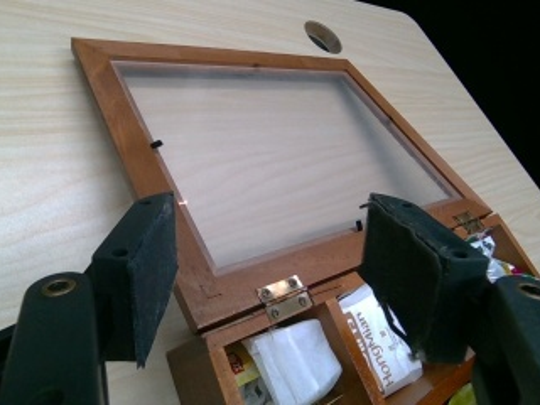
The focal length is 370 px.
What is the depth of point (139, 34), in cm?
27.2
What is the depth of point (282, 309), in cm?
15.7
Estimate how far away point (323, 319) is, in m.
0.170
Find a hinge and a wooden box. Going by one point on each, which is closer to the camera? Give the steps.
Hinge: at (284, 297), depth ~ 16.1 cm
Wooden box: at (262, 132), depth ~ 28.1 cm
Comparison: 16.1 < 28.1
Answer: hinge
